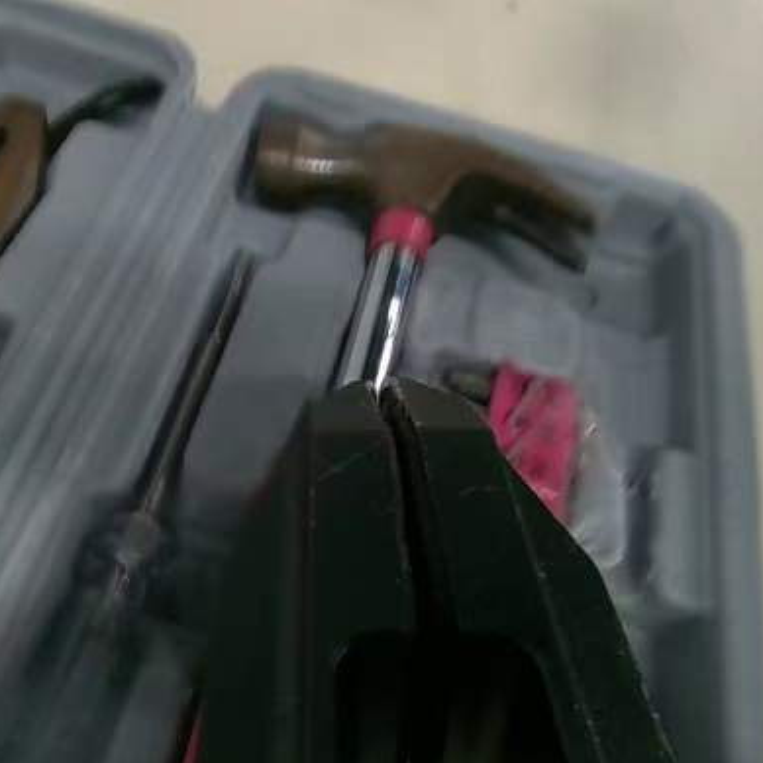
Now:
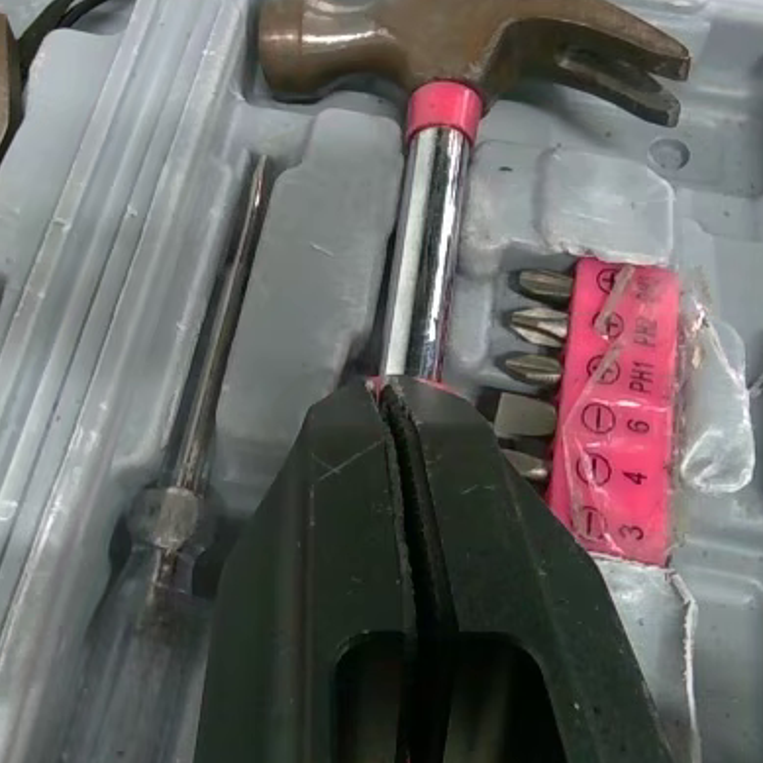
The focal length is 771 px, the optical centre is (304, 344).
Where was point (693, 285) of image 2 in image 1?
[590, 398]
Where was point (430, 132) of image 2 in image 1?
[389, 246]
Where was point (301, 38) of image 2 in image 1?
[292, 157]
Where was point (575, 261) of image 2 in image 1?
[496, 367]
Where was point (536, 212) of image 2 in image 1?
[468, 324]
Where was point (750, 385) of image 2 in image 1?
[628, 485]
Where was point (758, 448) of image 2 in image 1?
[629, 537]
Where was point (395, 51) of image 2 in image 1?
[368, 180]
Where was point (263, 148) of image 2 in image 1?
[248, 243]
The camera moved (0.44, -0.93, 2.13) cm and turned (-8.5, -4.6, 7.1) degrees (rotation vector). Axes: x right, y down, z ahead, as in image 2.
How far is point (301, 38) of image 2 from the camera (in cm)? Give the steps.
In image 1: (292, 157)
Lens distortion: small
With the camera's turn undone = (292, 157) rotated by (8.5, 4.6, -7.1) degrees = (323, 30)
Disparity in x = 323 - 301 = 22 px
Pixels from centre = 323 - 304 = 19 px
Depth = (focal length * move right - pixels from centre * move ahead) / disparity = (771 * 0.44 - 19 * 2.13) / 22 = (339.24 - 40.47) / 22 = 298.77 / 22 = 13.6 cm
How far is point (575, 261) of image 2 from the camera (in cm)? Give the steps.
In image 1: (496, 367)
Lens distortion: small
With the camera's turn undone = (496, 367) rotated by (8.5, 4.6, -7.1) degrees = (559, 223)
Disparity in y = 223 - 261 = -38 px
Pixels from centre = 223 - 344 = -121 px
Depth = (focal length * move down - pixels from centre * move ahead) / disparity = (771 * (-0.93) - (-121) * 2.13) / (-38) = (-717.03 - (-257.73)) / (-38) = -459.3 / (-38) = 12.1 cm
